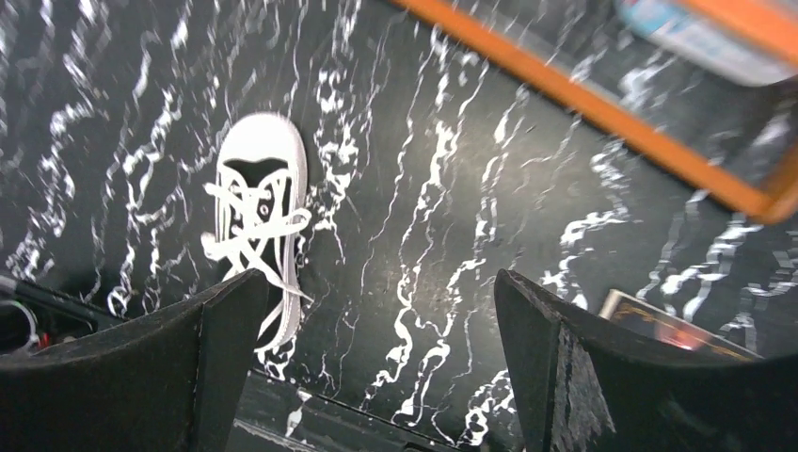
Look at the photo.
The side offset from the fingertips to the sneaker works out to 13.1 cm left.
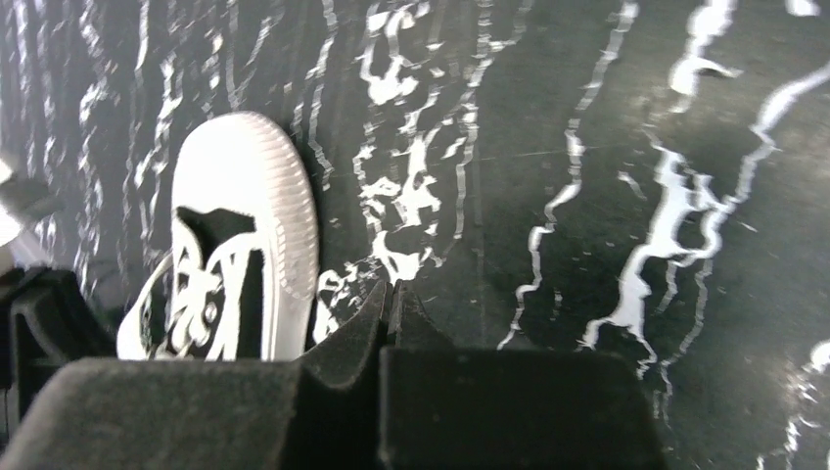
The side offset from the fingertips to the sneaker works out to 7.6 cm left.
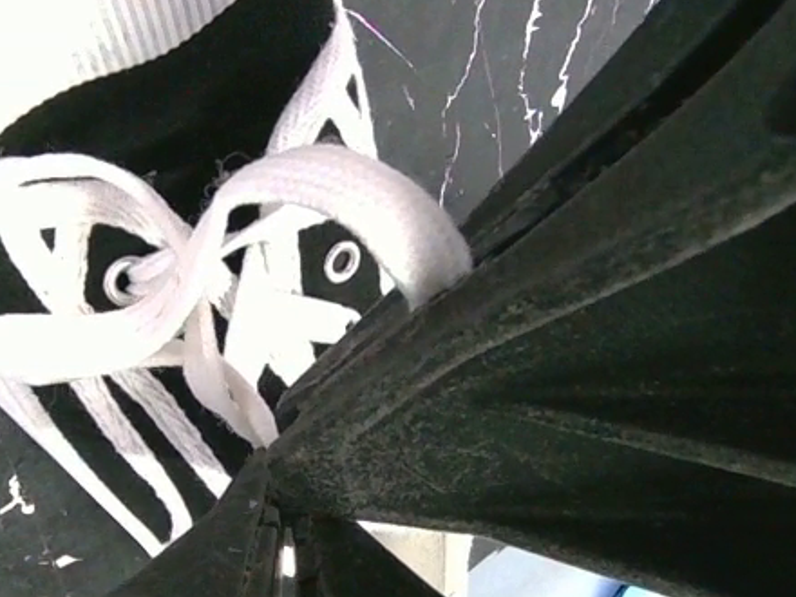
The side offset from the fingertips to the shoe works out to 3.3 cm left.
